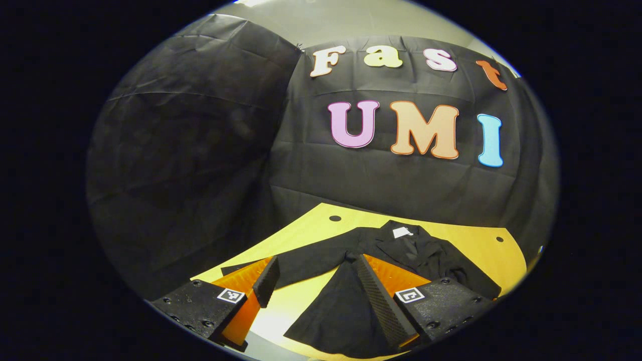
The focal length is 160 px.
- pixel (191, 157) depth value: 0.497 m
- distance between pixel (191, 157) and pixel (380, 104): 0.925 m
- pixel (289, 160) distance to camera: 1.002 m
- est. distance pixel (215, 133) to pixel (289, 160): 0.512 m
